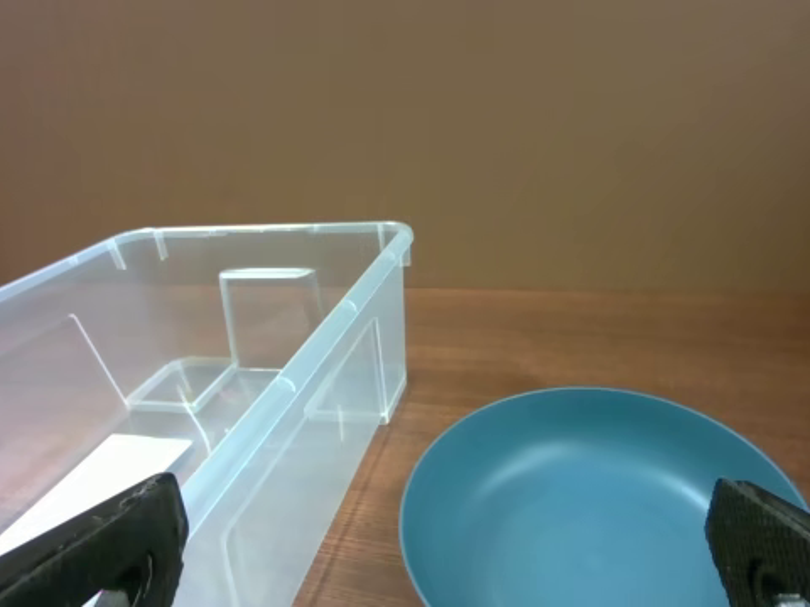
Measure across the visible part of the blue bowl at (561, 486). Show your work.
Physical size ≈ 20.2 cm
Edges: (404, 497), (800, 497)
Size in pixels = 800 − 404 = 396 px
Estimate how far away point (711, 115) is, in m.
0.511
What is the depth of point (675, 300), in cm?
58.0
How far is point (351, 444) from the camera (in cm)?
35.7
